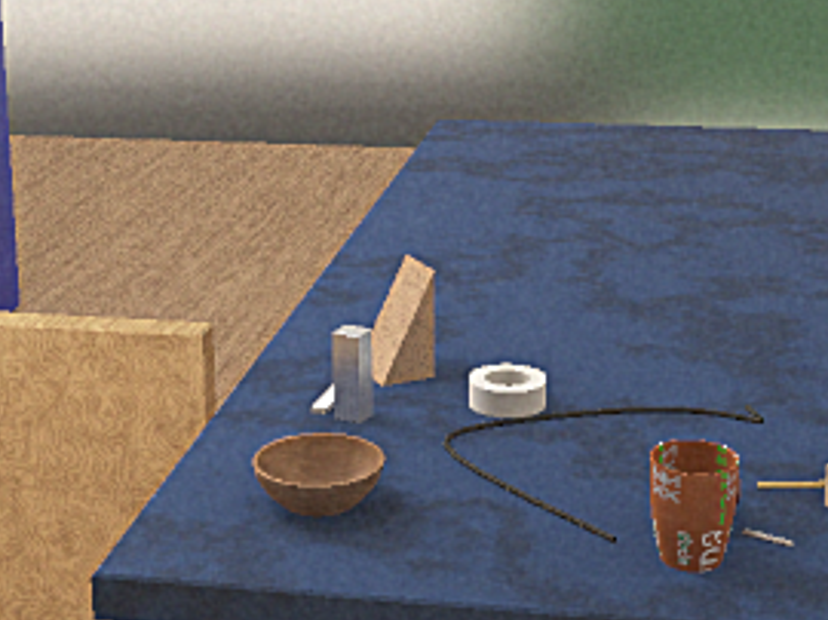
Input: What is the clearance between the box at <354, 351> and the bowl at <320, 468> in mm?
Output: approximately 82 mm
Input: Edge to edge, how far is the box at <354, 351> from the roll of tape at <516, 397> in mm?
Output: approximately 71 mm
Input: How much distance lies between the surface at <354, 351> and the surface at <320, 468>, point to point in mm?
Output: approximately 105 mm
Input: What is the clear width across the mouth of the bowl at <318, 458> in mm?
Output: approximately 76 mm
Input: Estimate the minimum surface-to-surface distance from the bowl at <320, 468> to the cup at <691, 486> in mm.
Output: approximately 165 mm
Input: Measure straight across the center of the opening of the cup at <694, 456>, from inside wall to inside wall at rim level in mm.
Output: approximately 47 mm
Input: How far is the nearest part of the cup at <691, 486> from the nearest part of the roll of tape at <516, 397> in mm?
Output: approximately 203 mm
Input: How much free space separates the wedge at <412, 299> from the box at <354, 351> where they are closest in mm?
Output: approximately 52 mm
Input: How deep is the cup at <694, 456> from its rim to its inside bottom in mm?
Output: approximately 54 mm
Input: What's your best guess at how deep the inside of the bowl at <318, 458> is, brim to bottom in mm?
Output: approximately 25 mm
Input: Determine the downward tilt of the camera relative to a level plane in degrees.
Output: approximately 18 degrees
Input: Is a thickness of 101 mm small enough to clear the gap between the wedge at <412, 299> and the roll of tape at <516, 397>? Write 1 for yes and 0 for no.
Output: 0
